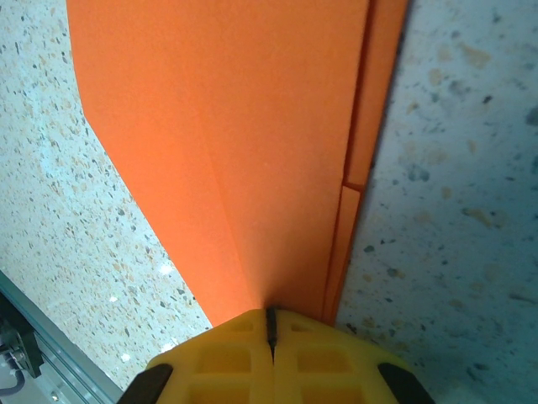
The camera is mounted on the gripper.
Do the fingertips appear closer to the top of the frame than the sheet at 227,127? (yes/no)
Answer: no
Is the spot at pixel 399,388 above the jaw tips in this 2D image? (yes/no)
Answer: no
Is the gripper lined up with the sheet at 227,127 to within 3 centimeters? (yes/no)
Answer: no
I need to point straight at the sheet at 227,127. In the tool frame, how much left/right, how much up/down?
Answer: left: 1.1 centimeters, up: 5.5 centimeters
